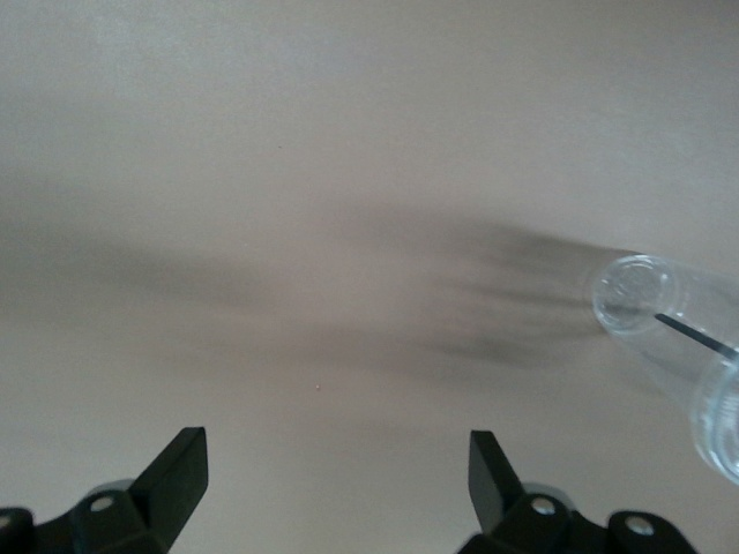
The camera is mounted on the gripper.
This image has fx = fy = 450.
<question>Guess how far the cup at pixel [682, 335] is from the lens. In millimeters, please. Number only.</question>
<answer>340</answer>
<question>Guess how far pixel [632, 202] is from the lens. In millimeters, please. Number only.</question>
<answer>307</answer>
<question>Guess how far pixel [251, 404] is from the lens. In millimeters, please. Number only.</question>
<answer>345</answer>
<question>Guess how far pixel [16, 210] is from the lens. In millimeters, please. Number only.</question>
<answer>293</answer>
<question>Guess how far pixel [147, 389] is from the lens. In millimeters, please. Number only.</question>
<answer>338</answer>
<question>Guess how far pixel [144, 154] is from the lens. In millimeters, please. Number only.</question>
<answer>285</answer>
